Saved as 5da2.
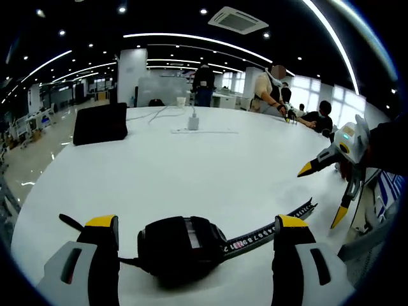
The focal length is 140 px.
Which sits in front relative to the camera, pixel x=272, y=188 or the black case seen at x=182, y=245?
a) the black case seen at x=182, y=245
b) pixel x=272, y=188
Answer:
a) the black case seen at x=182, y=245
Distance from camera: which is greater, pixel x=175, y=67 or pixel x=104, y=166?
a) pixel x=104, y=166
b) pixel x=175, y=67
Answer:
b) pixel x=175, y=67
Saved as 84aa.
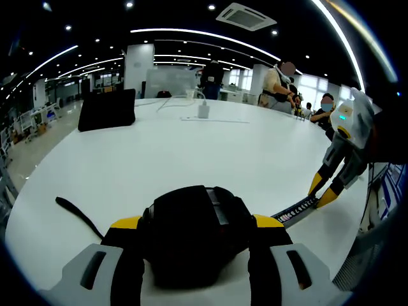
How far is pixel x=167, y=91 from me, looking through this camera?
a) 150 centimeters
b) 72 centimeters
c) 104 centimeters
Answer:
c) 104 centimeters
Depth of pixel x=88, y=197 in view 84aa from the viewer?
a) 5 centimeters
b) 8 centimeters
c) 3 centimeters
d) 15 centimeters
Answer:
d) 15 centimeters
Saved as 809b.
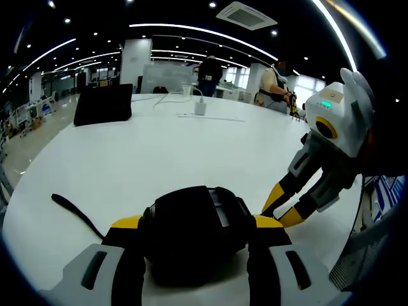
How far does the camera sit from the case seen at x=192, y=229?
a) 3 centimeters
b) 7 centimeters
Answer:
b) 7 centimeters
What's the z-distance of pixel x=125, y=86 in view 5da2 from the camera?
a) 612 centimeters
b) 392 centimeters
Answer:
b) 392 centimeters
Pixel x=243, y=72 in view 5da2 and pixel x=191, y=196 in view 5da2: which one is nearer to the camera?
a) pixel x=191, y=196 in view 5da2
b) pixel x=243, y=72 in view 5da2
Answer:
a) pixel x=191, y=196 in view 5da2
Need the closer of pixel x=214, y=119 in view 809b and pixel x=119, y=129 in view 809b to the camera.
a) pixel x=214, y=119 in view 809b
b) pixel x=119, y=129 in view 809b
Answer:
b) pixel x=119, y=129 in view 809b
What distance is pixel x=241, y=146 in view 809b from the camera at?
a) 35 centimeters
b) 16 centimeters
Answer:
a) 35 centimeters
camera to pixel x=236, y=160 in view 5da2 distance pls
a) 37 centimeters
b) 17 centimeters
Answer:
a) 37 centimeters
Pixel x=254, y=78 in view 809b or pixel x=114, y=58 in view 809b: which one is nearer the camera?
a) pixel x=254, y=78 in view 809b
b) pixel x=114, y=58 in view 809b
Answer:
b) pixel x=114, y=58 in view 809b
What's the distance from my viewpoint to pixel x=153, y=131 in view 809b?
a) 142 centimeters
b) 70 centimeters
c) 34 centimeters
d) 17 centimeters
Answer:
c) 34 centimeters
